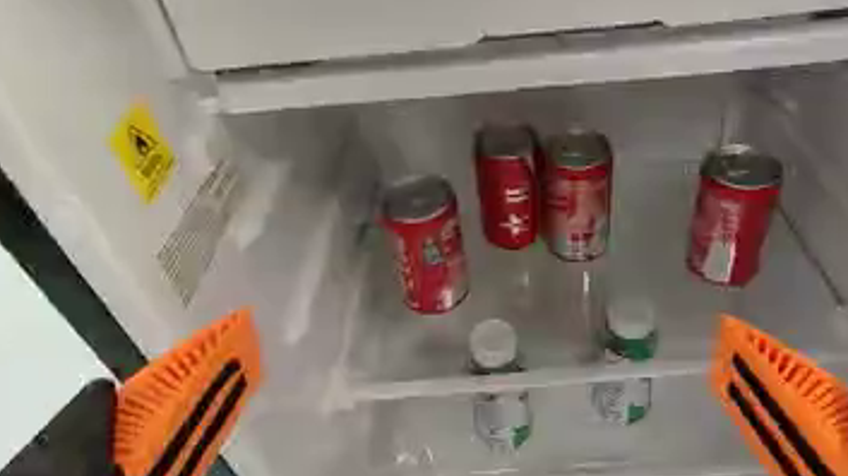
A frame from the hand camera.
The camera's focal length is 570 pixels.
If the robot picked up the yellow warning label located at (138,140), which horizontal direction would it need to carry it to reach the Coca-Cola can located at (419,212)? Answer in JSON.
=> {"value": "right"}
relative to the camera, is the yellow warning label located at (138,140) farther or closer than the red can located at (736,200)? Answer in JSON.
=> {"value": "closer"}
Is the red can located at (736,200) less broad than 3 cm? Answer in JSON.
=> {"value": false}
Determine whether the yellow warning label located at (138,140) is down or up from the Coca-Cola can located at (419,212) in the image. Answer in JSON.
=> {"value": "up"}
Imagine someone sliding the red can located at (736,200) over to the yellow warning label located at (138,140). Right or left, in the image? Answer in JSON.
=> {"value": "left"}
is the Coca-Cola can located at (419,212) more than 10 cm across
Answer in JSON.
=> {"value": false}
